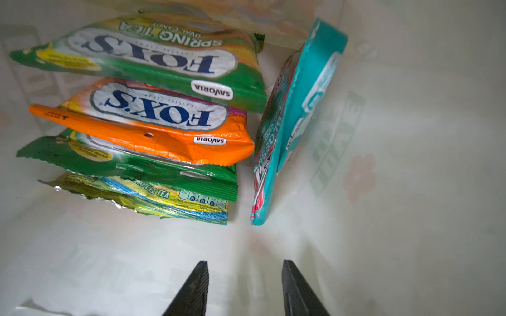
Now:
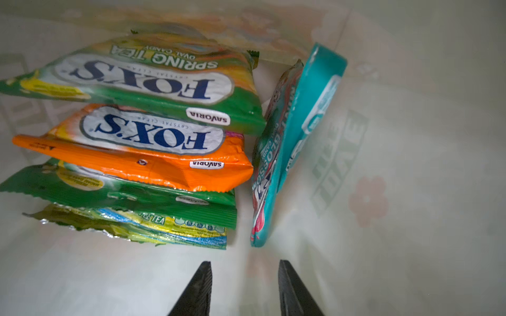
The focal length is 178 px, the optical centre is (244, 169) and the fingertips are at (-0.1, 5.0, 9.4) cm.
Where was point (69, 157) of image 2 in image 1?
[81, 127]
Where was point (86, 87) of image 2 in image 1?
[97, 58]
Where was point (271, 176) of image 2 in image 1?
[271, 155]
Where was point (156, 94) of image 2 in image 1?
[163, 67]
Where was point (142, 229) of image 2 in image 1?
[148, 202]
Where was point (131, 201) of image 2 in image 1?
[137, 172]
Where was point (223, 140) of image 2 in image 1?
[226, 118]
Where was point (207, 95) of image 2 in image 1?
[211, 70]
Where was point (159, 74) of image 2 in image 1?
[166, 50]
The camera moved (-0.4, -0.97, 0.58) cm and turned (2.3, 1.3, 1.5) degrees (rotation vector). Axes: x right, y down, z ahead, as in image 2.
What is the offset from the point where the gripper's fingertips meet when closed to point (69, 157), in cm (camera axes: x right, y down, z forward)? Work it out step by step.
Match in image 1: (81, 127)
Lens distortion: small, but non-square pixels can throw off triangulation
Estimated depth ≈ 11.8 cm
Right of the camera = (x - centre x) × depth / focal length = (69 - 244) × 11.8 / 178 = -11.6 cm
Down from the camera = (y - centre y) × depth / focal length = (157 - 169) × 11.8 / 178 = -0.8 cm
Offset = (right, down, depth) - fingertips = (-11.6, -0.8, 11.8) - (-0.1, 5.0, 9.4) = (-11.5, -5.8, 2.4) cm
Would closing now pinch that exact spot? no
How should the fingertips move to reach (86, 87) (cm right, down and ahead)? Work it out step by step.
Match in image 1: (97, 58)
Lens distortion: small, but non-square pixels can throw off triangulation
Estimated depth ≈ 10.9 cm
Right of the camera ≈ -9.7 cm
Down from the camera ≈ -4.7 cm
Offset = (right, down, depth) - fingertips = (-9.7, -4.7, 10.9) - (-0.1, 5.0, 9.4) = (-9.6, -9.7, 1.5) cm
Would closing now pinch that exact spot? no
